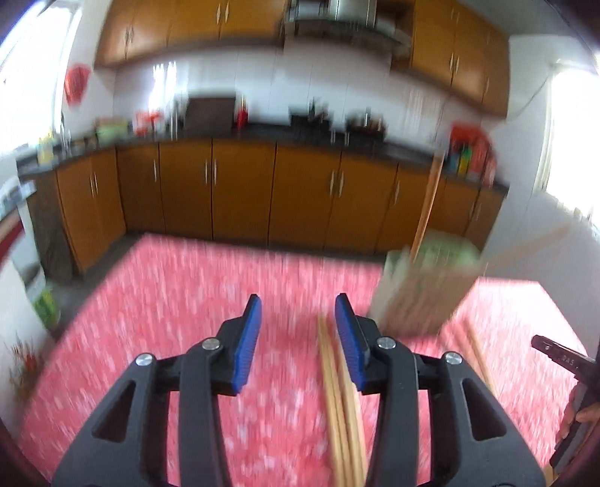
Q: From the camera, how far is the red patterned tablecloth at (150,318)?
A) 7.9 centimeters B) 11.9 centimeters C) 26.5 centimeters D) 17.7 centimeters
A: C
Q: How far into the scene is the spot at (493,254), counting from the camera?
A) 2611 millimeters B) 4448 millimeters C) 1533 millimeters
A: C
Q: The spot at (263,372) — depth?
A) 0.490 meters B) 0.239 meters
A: B
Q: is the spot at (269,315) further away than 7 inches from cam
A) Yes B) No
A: A
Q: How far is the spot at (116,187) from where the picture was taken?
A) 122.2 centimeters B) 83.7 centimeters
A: A
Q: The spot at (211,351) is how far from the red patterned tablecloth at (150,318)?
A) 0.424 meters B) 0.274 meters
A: B
